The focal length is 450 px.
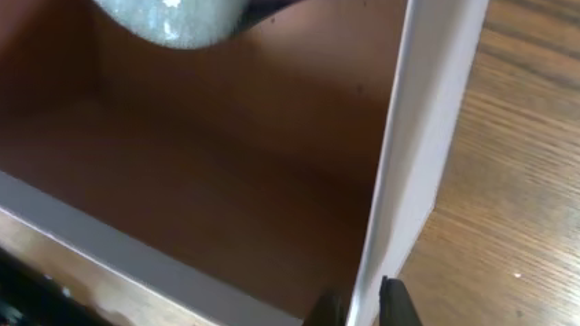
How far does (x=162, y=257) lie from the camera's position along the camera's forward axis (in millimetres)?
154

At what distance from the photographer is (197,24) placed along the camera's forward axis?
0.267 feet

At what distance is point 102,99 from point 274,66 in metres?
0.11

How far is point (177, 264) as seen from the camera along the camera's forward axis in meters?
0.15

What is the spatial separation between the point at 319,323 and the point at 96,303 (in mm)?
379

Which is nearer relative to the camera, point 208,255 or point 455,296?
point 208,255

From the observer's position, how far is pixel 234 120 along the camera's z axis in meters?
0.22

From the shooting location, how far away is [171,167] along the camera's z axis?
0.663 feet

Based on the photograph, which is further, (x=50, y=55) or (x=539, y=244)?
(x=50, y=55)

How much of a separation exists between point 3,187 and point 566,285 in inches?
8.71

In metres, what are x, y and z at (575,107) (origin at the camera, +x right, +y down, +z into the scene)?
(0.097, -0.019, 0.140)

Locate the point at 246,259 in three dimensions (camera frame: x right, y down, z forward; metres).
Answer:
(-0.014, 0.032, 0.156)

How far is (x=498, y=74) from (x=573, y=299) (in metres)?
0.10

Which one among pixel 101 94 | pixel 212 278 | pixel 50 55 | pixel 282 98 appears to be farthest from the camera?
pixel 101 94

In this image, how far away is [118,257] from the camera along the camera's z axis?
0.15 metres

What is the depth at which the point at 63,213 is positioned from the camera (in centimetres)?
17.0

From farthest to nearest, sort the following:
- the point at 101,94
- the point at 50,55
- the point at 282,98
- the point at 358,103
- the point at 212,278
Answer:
the point at 101,94 > the point at 50,55 > the point at 282,98 > the point at 358,103 > the point at 212,278

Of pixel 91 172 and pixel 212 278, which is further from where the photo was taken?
pixel 91 172

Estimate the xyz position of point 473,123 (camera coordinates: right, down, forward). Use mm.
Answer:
(69, -15, 161)

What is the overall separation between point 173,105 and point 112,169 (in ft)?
0.18

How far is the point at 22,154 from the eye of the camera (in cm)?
20.0

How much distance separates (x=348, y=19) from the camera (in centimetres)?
17.0

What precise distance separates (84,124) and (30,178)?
0.05 m
